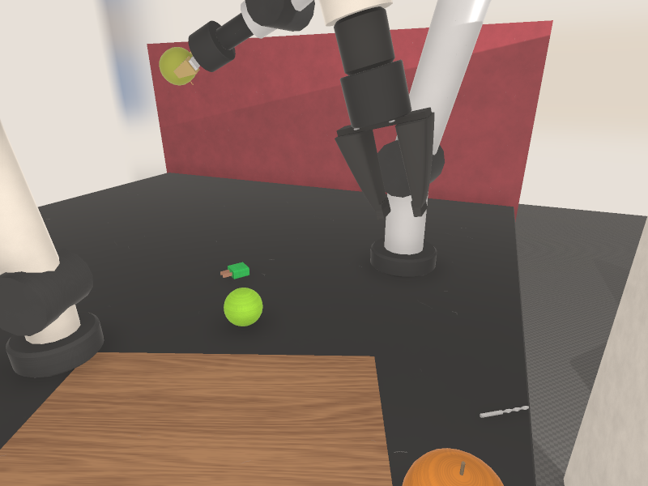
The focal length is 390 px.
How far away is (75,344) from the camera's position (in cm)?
46.2

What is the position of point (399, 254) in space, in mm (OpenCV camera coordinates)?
(134, 21, 694)

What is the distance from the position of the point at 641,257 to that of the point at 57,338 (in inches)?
48.44

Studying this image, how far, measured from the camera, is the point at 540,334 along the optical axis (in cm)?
210.9

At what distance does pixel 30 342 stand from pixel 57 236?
51.8cm

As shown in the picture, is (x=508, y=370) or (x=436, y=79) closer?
(x=508, y=370)

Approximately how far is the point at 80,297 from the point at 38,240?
3.52 inches

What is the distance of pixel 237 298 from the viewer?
1.728ft

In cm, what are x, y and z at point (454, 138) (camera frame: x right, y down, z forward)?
(36.0, -28.8, 108.2)

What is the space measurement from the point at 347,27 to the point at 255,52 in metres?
1.030

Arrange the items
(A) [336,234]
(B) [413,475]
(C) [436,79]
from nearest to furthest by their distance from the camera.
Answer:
(B) [413,475], (C) [436,79], (A) [336,234]

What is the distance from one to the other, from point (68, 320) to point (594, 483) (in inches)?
52.10

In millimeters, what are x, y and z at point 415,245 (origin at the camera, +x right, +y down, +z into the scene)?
(163, 4, 691)

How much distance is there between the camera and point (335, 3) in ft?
0.992

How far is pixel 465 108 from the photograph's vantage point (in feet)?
3.427

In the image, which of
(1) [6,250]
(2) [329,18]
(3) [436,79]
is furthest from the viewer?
(3) [436,79]

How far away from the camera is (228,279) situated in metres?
0.687

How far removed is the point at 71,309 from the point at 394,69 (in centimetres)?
45.5

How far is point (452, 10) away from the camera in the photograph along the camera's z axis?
1.749 feet

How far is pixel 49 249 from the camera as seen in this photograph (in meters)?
0.448

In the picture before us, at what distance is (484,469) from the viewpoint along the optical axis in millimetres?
272

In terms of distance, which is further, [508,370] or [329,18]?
[508,370]
